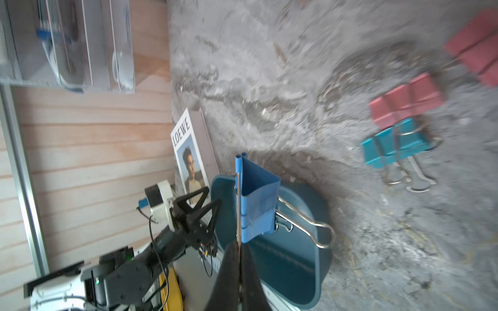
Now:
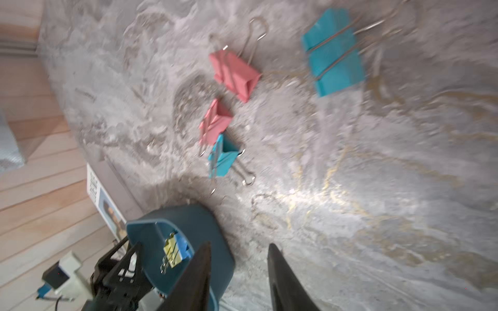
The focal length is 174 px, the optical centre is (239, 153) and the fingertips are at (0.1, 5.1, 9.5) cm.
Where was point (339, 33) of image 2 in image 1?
out of view
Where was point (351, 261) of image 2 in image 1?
out of view
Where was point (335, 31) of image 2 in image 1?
out of view
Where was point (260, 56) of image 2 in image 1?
out of view
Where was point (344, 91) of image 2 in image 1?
out of view
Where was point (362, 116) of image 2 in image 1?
out of view
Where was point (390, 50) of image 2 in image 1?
out of view
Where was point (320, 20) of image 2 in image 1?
out of view
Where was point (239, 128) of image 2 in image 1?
[444, 119]
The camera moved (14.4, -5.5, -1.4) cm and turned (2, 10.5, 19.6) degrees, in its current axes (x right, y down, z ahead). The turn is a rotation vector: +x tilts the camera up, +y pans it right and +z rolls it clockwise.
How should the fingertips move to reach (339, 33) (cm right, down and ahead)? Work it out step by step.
In image 1: out of view, so can't triangulate
Depth ≈ 12.9 cm
Right of the camera ≈ 7.5 cm
Down from the camera ≈ -8.3 cm
Offset = (right, down, depth) − fingertips = (7.5, -8.3, 12.9) − (0.1, 5.1, 9.5) = (7.4, -13.4, 3.4) cm
Would closing now pinch that exact spot? no
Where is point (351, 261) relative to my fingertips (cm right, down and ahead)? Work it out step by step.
In image 1: out of view, so can't triangulate
Depth ≈ 18.7 cm
Right of the camera ≈ 12.1 cm
Down from the camera ≈ 10.9 cm
Offset = (right, down, depth) − fingertips = (12.1, 10.9, 18.7) − (0.1, 5.1, 9.5) = (12.0, 5.8, 9.2) cm
Would closing now pinch that exact spot? no
